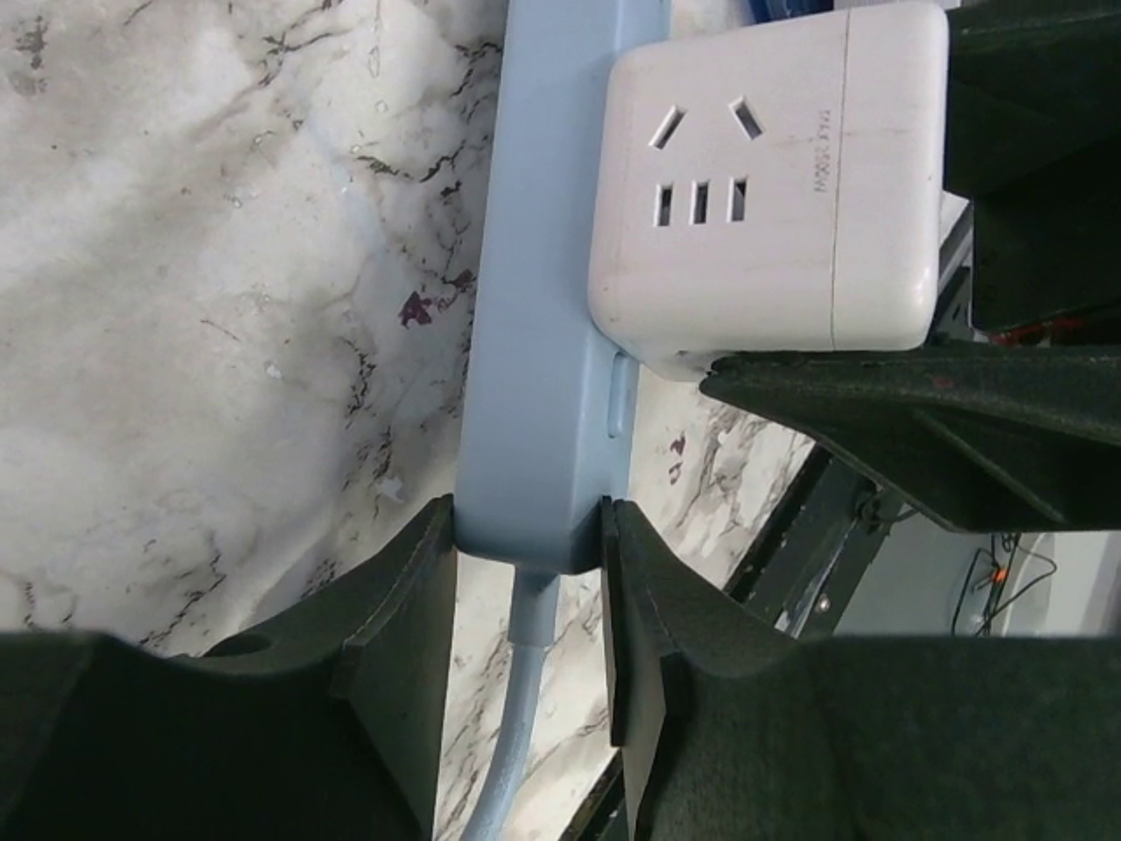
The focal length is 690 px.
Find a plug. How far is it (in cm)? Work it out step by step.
Position in the image: (768, 202)
Edge pixels: (598, 190), (939, 190)
Apparent span = 939 - 598 = 341 px
Physical span ≈ 5.7 cm
Depth = focal length * physical span / apparent span = 690 * 5.7 / 341 = 11.5 cm
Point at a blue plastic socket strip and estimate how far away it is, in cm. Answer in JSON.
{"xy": [550, 384], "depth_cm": 13.3}
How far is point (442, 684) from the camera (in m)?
0.12
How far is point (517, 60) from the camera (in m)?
0.14
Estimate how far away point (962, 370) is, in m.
0.12
